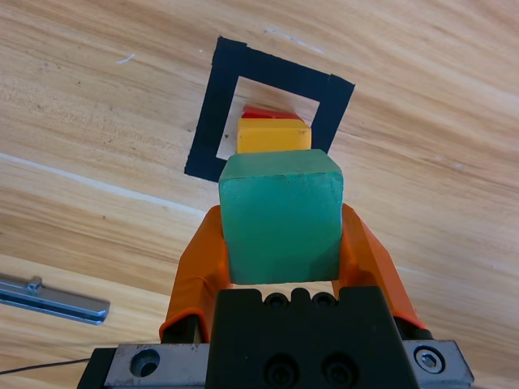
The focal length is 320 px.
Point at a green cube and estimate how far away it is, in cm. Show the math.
Pixel: (281, 215)
Edge pixels: (222, 220), (341, 214)
Size in pixels = √((341 − 222)² + (220 − 214)²) = 119 px
Actual size ≈ 4.2 cm
Distance = focal length × actual size / size in pixels = 320 × 4.2 / 119 = 11.3 cm
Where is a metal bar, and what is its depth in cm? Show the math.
Pixel: (49, 295)
Edge pixels: (49, 313), (55, 287)
Size in pixels = √((55 − 49)² + (313 − 287)²) = 27 px
Actual size ≈ 2.2 cm
Distance = focal length × actual size / size in pixels = 320 × 2.2 / 27 = 26.1 cm
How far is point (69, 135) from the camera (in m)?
0.240
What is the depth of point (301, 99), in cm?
23.5
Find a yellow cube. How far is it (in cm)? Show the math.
Pixel: (274, 136)
Edge pixels: (238, 135), (310, 135)
Size in pixels = 310 − 238 = 72 px
Actual size ≈ 3.7 cm
Distance = focal length × actual size / size in pixels = 320 × 3.7 / 72 = 16.4 cm
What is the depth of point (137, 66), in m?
0.224
